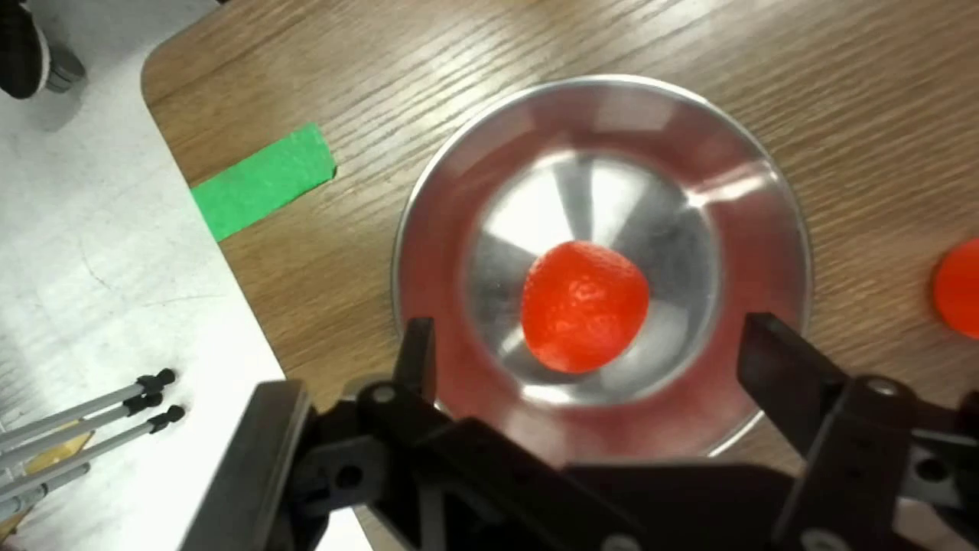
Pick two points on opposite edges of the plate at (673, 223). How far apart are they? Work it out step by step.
Real span ≈ 14.7 cm
Edge pixels: (391, 276), (810, 261)
Span in pixels = √((810 − 391)² + (276 − 261)²) = 419 px
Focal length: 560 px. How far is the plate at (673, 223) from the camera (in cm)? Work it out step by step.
Distance from the camera = focal length × real span ÷ span in pixels = 560 × 14.7 ÷ 419 = 19.6 cm
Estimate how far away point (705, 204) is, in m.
0.203
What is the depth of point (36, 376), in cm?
103.5
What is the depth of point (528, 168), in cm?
21.0
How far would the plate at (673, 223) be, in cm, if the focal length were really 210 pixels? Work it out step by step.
Distance from the camera = focal length × real span ÷ span in pixels = 210 × 14.7 ÷ 419 = 7.4 cm
